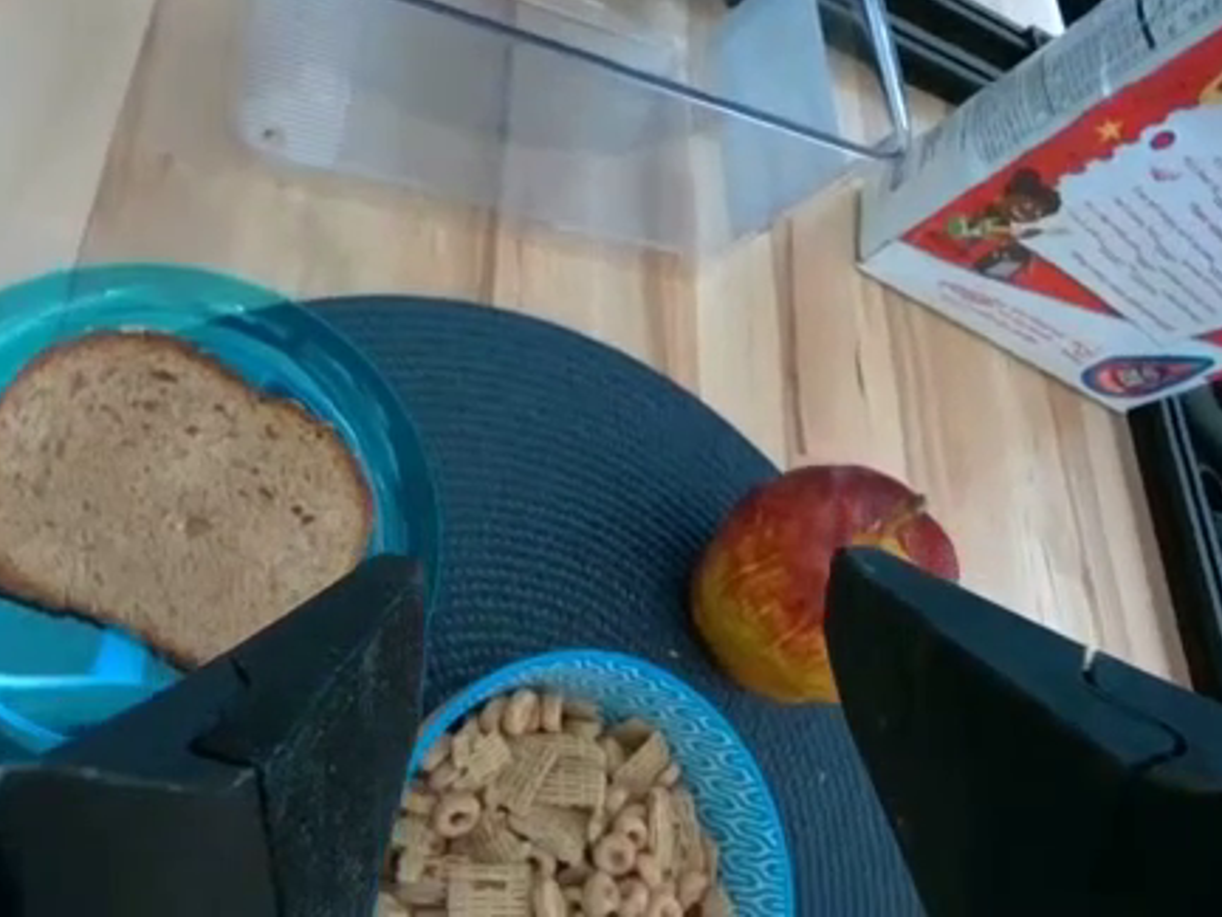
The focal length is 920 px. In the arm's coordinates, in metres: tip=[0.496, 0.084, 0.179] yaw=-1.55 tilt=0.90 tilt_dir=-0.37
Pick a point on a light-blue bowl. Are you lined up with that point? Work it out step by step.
Light-blue bowl: pixel (546, 805)
Spot straight below the gripper: (310, 733)
Gap right in the picture ~ 0.052 m
Gap up in the picture ~ -0.019 m
Picture right, in the arm's axes = (cos(yaw), sin(yaw)) = (cos(-1.55), sin(-1.55)) = (0.021, -1.000)
Picture up, in the arm's axes = (-sin(yaw), cos(yaw)) = (1.000, 0.021)
Move = gap right * picture right + gap up * picture up = 0.052 * (0.021, -1.000) + (-0.019) * (1.000, 0.021) = (-0.018, -0.052) m
Goal = tip + move = (0.496, 0.084) + (-0.018, -0.052) = (0.478, 0.032) m
Length of the move = sqrt((-0.018)**2 + (-0.052)**2) = 0.055 m
Lined up (within 0.02 m)? 0.055 >= 0.02, so no
